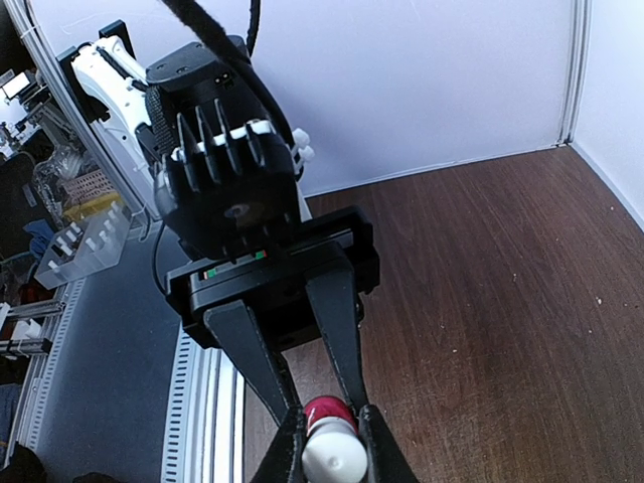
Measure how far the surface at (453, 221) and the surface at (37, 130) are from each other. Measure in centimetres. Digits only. 141.3
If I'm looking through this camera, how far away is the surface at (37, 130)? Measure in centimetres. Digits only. 92.2
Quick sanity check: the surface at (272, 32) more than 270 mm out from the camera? Yes
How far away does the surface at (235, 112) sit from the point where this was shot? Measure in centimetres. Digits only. 16.1
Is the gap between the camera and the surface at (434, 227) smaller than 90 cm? Yes
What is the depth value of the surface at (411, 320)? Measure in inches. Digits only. 17.8
